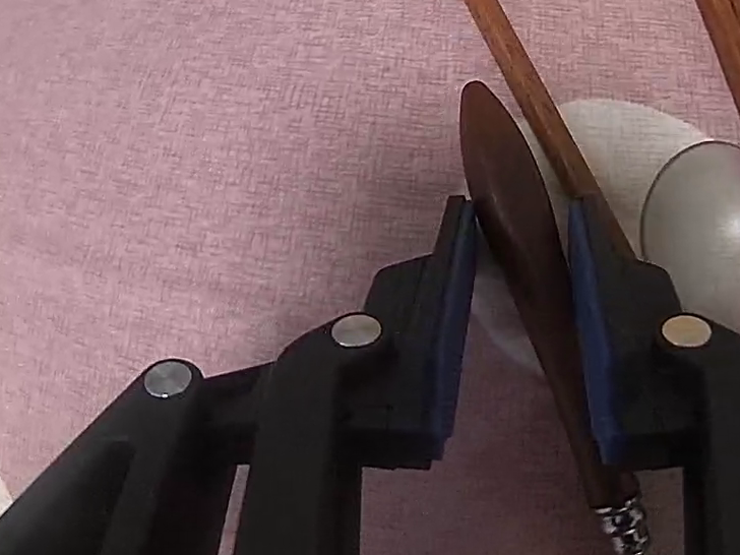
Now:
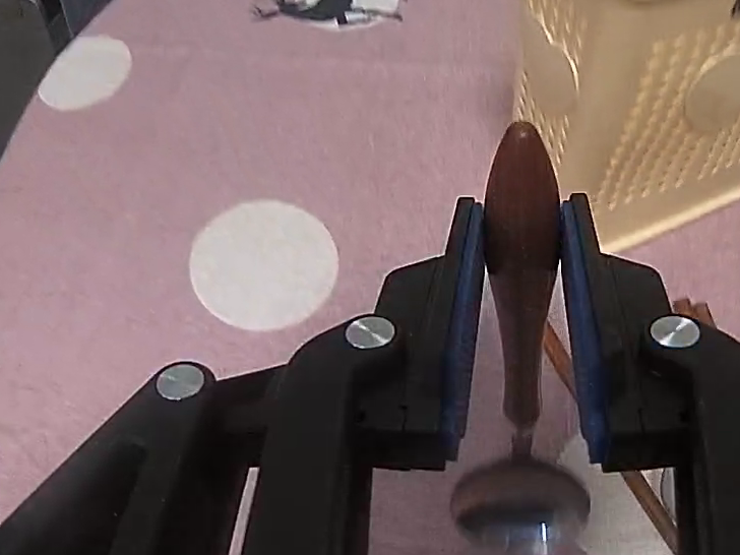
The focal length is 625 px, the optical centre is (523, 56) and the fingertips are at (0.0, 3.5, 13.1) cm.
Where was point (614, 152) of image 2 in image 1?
out of view
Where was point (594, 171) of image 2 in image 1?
out of view
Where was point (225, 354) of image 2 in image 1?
[47, 20]
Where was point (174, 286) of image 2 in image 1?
out of view
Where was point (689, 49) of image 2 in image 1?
out of view
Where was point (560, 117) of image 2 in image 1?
out of view
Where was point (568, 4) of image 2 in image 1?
out of view
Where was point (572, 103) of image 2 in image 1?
out of view
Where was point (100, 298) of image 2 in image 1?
out of view
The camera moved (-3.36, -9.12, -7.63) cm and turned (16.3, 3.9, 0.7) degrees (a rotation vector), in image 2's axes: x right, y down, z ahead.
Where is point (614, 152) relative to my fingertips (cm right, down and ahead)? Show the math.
Same point in image 1: out of view, so can't triangulate
Depth ≈ 22.4 cm
Right of the camera = (x - centre x) * depth / focal length = (614 - 523) * 22.4 / 625 = 3.3 cm
Down from the camera = (y - centre y) * depth / focal length = (152 - 56) * 22.4 / 625 = 3.4 cm
From the fingertips = (right, down, depth) - fingertips = (3.3, 3.4, 22.4) - (0.0, 3.5, 13.1) = (3.3, -0.1, 9.3) cm
Between the fingers? no
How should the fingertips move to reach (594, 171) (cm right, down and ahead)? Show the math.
Same point in image 1: out of view, so can't triangulate
Depth ≈ 22.8 cm
Right of the camera = (x - centre x) * depth / focal length = (594 - 523) * 22.8 / 625 = 2.6 cm
Down from the camera = (y - centre y) * depth / focal length = (171 - 56) * 22.8 / 625 = 4.2 cm
From the fingertips = (right, down, depth) - fingertips = (2.6, 4.2, 22.8) - (0.0, 3.5, 13.1) = (2.6, 0.7, 9.7) cm
Between the fingers? no
